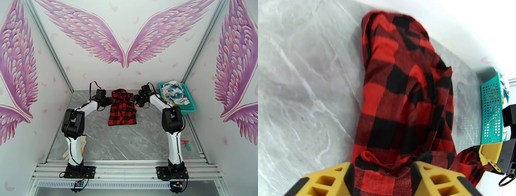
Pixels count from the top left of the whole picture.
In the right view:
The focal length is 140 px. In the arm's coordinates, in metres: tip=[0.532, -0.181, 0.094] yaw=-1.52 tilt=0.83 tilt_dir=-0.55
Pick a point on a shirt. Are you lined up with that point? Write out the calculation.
Shirt: pixel (400, 97)
Going straight down, the gripper lands at: (354, 151)
Error right in the picture ~ 0.060 m
Error up in the picture ~ 0.069 m
Picture right, in the arm's axes = (cos(yaw), sin(yaw)) = (cos(-1.52), sin(-1.52)) = (0.051, -0.999)
Picture up, in the arm's axes = (-sin(yaw), cos(yaw)) = (0.999, 0.051)
Move = error right * picture right + error up * picture up = 0.060 * (0.051, -0.999) + 0.069 * (0.999, 0.051) = (0.072, -0.056) m
Goal = tip + move = (0.532, -0.181) + (0.072, -0.056) = (0.604, -0.237) m
Distance to move = sqrt(0.072**2 + (-0.056)**2) = 0.091 m
Lined up (within 0.02 m)? 0.091 >= 0.02, so no
